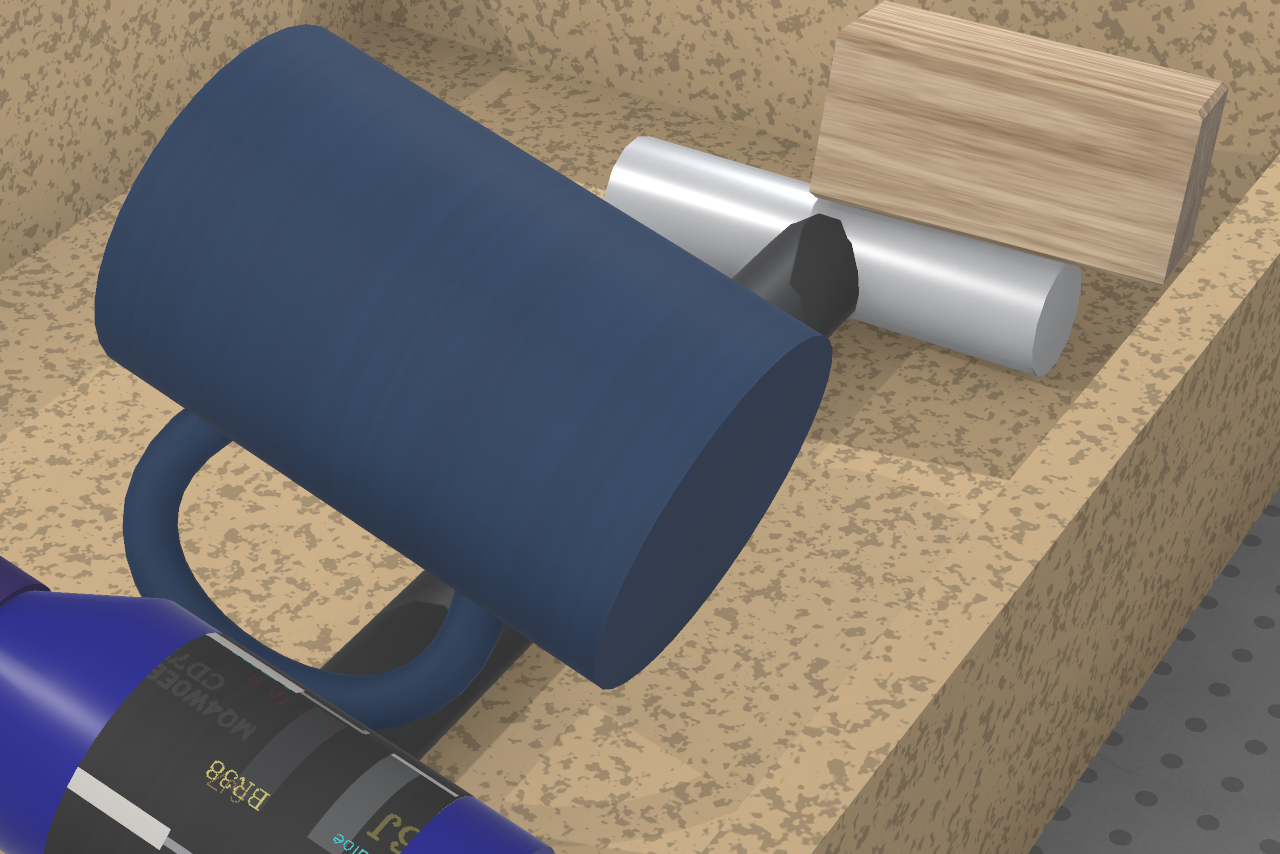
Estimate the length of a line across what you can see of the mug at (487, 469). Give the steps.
True size: about 12.3 cm
Edge pixels: (110, 236), (703, 602)
Size in pixels = sqrt((703 - 110)^2 + (602 - 236)^2) = 697 px
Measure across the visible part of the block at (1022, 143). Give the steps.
True size: about 8.6 cm
Edge pixels: (826, 96), (1204, 187)
Size in pixels = sqrt((1204 - 826)^2 + (187 - 96)^2) = 389 px
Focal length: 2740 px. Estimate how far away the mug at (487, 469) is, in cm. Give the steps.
Depth = focal length * true size / size in pixels = 2740 * 12.3 / 697 = 48.4 cm
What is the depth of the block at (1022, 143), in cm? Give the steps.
Depth = focal length * true size / size in pixels = 2740 * 8.6 / 389 = 60.6 cm
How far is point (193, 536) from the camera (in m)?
0.565
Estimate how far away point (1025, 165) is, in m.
0.600
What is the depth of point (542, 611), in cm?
45.1
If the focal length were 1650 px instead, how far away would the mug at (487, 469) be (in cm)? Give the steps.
Depth = focal length * true size / size in pixels = 1650 * 12.3 / 697 = 29.1 cm
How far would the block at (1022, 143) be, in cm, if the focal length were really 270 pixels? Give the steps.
Depth = focal length * true size / size in pixels = 270 * 8.6 / 389 = 6.0 cm
